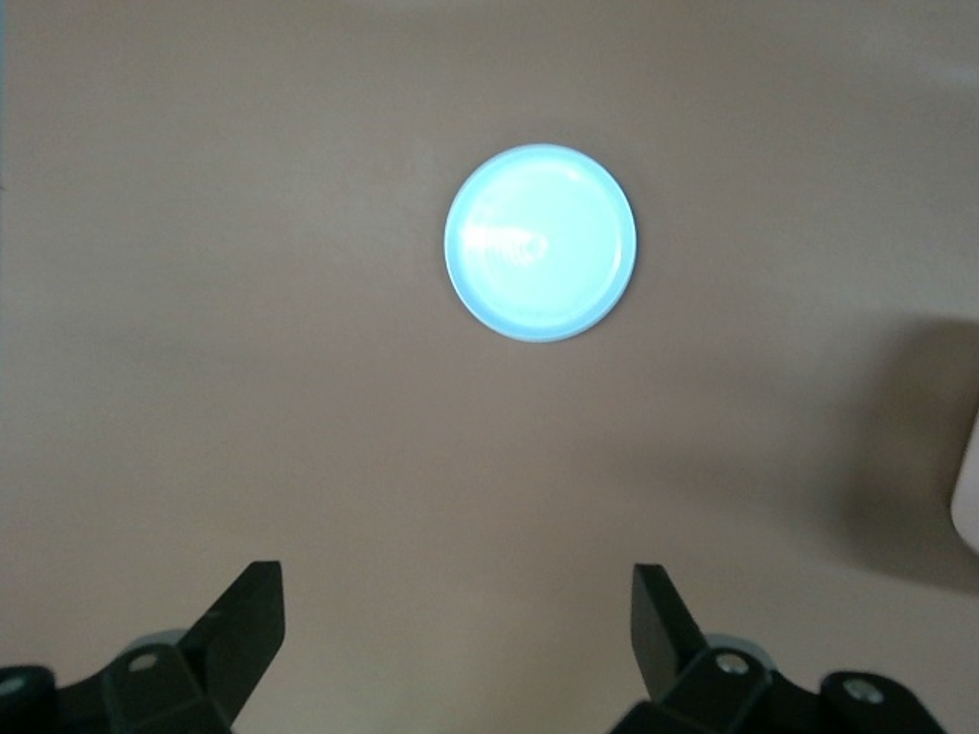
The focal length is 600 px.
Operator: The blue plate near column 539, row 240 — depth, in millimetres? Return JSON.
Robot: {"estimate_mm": 586}
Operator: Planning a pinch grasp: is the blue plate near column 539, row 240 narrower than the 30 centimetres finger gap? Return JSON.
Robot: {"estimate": true}
